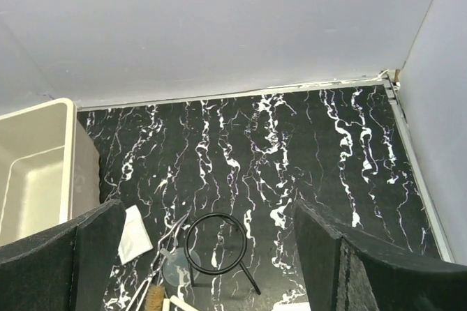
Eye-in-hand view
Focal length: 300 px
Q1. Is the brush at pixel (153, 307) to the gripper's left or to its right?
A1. left

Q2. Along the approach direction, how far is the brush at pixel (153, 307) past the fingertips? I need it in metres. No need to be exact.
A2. approximately 0.05 metres

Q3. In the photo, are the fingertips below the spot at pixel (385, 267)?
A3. no

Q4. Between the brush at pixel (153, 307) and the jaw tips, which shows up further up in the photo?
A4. the jaw tips

